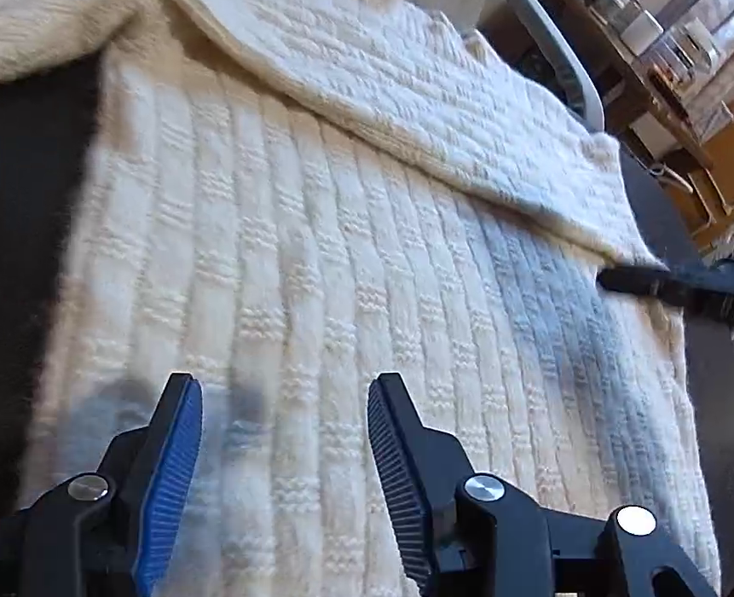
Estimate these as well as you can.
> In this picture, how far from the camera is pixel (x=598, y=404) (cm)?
27.3 centimetres or so.
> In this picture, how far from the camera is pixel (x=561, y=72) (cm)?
73.1 centimetres or so.
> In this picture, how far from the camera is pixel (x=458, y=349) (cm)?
21.9 centimetres or so.
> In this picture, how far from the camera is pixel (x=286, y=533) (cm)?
13.5 centimetres or so.
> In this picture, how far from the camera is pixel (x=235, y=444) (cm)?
13.9 centimetres or so.
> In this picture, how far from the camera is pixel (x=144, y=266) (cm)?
14.5 centimetres or so.
